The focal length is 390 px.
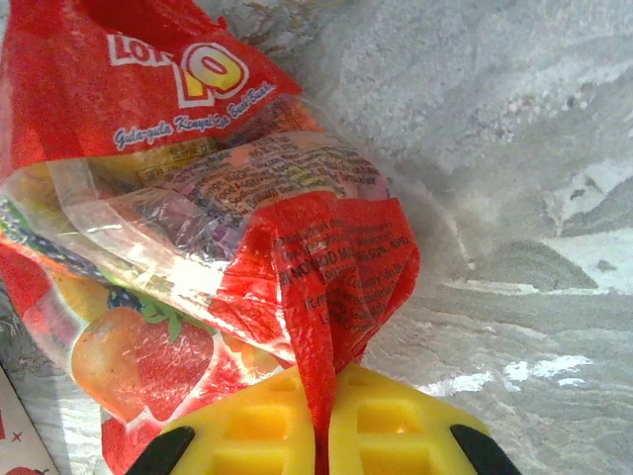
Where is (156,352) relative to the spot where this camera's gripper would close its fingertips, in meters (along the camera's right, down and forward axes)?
(-0.045, -0.004, 0.012)

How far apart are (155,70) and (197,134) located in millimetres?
18

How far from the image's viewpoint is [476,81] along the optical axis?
0.337 feet

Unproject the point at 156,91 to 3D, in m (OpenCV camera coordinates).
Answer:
(-0.040, -0.036, 0.094)

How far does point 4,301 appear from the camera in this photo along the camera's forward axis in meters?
0.255

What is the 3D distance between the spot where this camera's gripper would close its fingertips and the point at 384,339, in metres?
0.045

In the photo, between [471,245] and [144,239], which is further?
[471,245]

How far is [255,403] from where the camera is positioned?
72 millimetres

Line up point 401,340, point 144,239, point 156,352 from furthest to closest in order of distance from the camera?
point 401,340
point 156,352
point 144,239

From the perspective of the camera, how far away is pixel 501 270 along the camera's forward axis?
110 millimetres

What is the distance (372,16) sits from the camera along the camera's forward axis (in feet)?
0.365

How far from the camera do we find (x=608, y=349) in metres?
0.102

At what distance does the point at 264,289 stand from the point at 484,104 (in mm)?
77

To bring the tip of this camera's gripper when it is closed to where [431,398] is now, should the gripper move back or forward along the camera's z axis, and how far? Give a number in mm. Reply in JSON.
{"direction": "back", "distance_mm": 21}

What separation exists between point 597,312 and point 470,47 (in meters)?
0.078

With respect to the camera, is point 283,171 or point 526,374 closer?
point 283,171

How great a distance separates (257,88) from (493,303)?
0.304 ft

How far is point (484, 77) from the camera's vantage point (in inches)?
4.00

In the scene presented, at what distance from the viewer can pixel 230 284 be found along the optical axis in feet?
0.252

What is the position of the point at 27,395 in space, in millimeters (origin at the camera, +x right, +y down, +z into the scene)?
(-206, 111, 271)

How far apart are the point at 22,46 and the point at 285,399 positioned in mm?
97

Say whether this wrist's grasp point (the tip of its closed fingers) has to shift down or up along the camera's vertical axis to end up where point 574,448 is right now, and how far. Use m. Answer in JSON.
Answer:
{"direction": "down", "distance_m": 0.026}

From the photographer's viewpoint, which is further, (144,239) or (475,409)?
(475,409)

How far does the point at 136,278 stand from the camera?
0.277 ft

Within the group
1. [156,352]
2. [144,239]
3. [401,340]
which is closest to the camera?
[144,239]

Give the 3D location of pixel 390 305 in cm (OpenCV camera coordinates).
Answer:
(1.6, 1.5, 8.6)
